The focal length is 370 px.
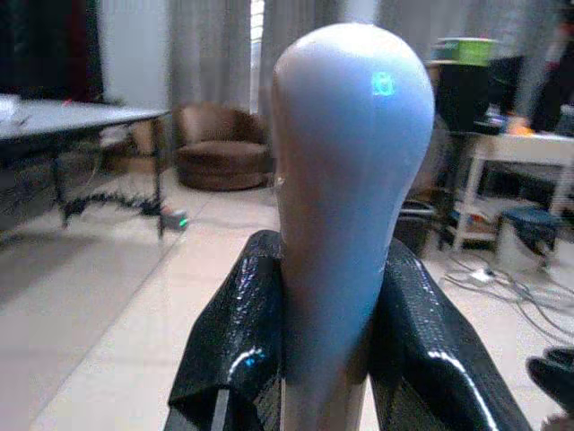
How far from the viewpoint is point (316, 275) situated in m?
0.063

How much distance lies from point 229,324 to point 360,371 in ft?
0.109

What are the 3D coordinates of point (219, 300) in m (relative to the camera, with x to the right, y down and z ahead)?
(-0.013, 0.015, 0.066)

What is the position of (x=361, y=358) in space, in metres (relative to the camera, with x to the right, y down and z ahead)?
(0.014, 0.029, 0.074)

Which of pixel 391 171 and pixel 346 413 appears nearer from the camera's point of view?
pixel 391 171

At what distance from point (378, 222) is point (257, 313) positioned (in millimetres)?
25

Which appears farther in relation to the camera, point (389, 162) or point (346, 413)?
point (346, 413)

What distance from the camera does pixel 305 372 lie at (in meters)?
0.074

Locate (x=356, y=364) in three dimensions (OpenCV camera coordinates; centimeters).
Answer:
(1.3, 3.0, 7.4)

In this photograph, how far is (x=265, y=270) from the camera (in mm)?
69

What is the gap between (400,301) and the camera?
0.067 metres

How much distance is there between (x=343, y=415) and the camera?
0.083 meters

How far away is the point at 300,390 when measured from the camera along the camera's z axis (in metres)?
0.078

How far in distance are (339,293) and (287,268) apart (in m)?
0.011

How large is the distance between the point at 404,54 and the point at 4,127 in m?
1.159

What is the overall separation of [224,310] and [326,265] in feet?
0.062

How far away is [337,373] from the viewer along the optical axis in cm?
7.4

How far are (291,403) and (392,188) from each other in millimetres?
54

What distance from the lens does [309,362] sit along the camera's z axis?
7.3 centimetres

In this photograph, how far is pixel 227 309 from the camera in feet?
0.205
